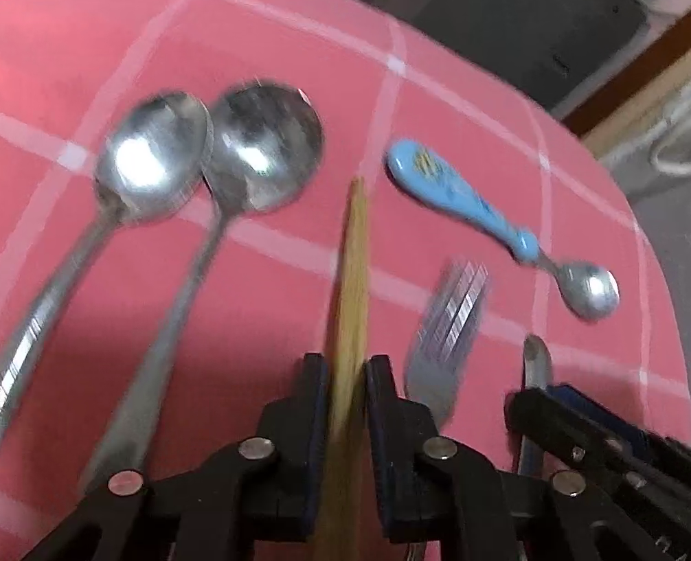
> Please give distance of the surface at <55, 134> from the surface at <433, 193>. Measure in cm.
14.2 centimetres
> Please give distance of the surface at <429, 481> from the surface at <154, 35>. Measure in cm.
17.3 centimetres
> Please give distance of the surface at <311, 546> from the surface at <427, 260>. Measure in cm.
10.9 centimetres
